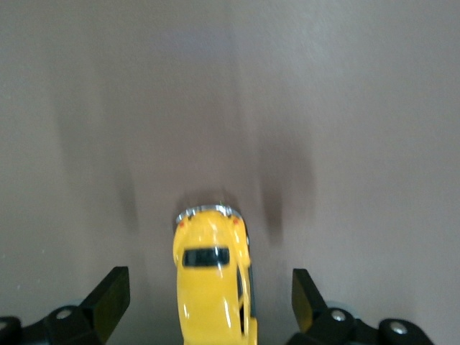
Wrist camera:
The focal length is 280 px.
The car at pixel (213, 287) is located 2 centimeters from the end effector's fingertips.
